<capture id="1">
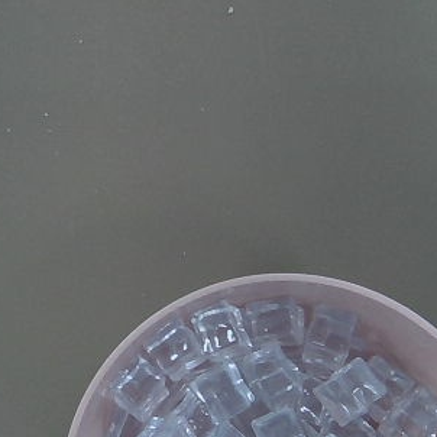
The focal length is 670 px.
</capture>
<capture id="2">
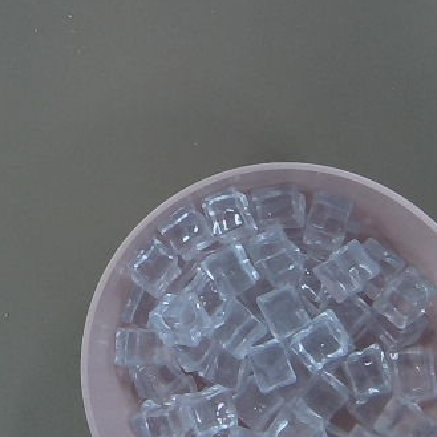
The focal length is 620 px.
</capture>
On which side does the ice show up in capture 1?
right

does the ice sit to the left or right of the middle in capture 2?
right

